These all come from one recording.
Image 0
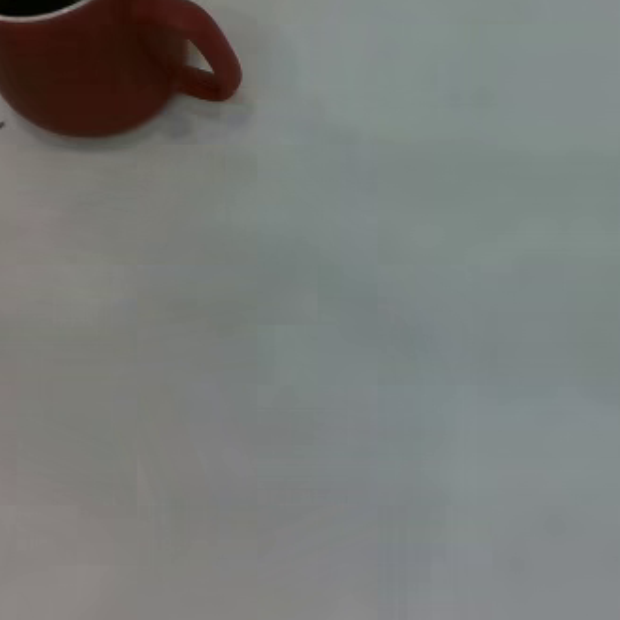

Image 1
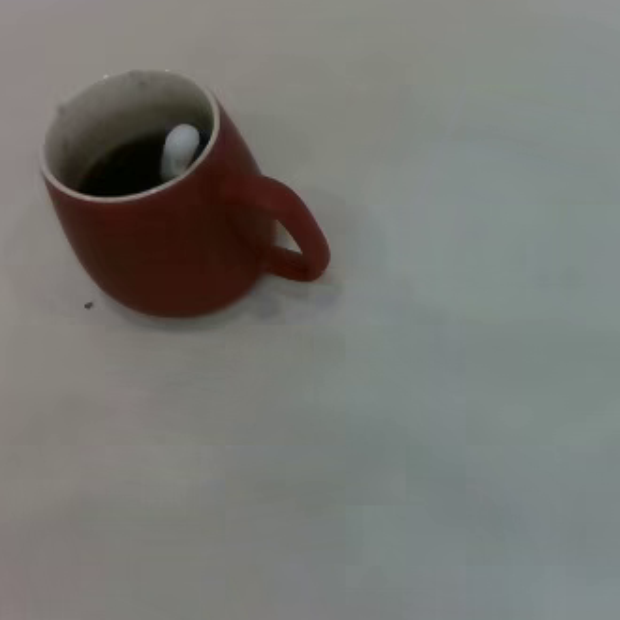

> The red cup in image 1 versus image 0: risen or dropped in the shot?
dropped
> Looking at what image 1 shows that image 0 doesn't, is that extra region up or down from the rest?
up
